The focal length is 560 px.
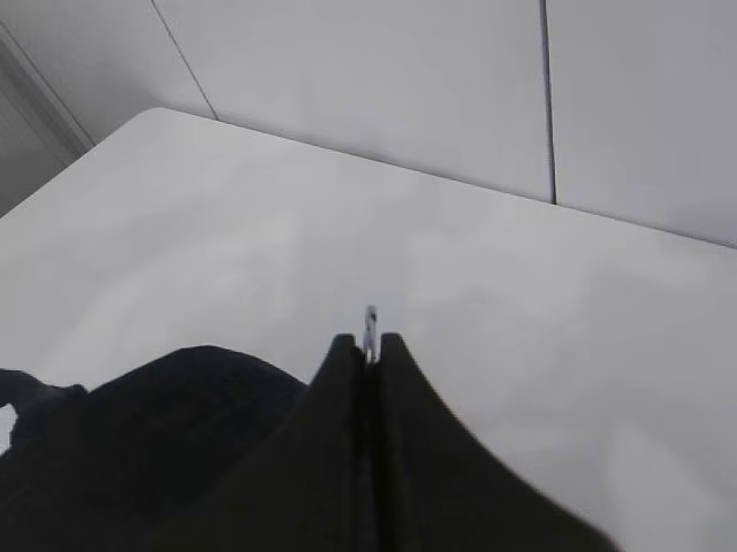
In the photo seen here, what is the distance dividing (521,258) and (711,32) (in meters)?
0.169

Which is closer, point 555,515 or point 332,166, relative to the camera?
point 555,515

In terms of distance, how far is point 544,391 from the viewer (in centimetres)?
31.6

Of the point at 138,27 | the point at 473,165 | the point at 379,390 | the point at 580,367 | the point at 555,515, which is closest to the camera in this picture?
the point at 555,515

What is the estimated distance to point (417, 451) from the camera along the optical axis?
0.076m

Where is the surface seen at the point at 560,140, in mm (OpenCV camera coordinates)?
(122, -74, 366)

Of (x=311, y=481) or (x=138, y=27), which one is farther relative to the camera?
(x=138, y=27)

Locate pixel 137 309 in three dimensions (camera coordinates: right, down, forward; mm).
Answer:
(-190, 45, 463)

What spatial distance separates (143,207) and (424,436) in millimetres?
549

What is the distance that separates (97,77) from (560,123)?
2.133 feet

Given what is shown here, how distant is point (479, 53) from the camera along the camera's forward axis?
35.4cm

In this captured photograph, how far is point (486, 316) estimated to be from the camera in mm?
360

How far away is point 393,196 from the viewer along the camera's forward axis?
46.9 cm

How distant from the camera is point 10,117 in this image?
91.1 cm

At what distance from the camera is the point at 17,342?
1.567 ft

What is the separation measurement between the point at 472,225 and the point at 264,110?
26.8 cm

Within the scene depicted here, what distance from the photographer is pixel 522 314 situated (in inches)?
13.92

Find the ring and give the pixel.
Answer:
[369,321]
